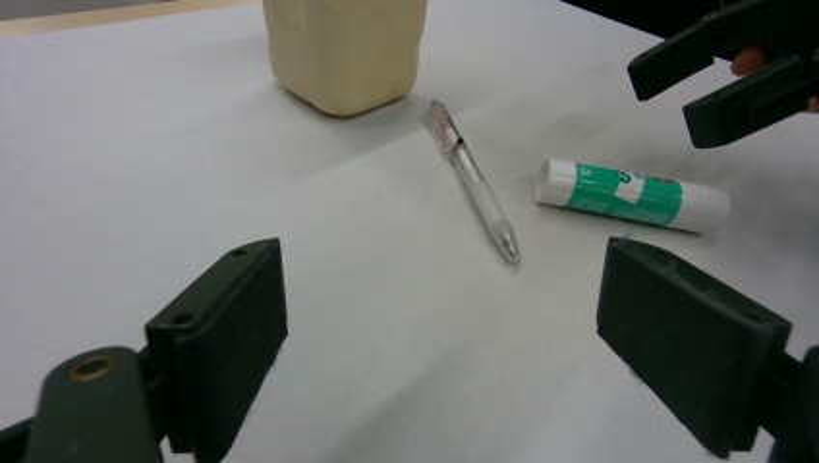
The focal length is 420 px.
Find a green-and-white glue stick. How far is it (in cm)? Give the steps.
Pixel: (601, 190)
Edges: (539, 179), (727, 214)
Size in pixels = √((727 − 539)² + (214 − 179)²) = 191 px
Real size ≈ 9.8 cm
Depth = focal length × real size / size in pixels = 420 × 9.8 / 191 = 21.5 cm
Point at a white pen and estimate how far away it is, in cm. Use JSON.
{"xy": [447, 137], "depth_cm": 26.1}
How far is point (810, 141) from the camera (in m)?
0.334
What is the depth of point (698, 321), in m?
0.069
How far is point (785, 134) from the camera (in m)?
0.342
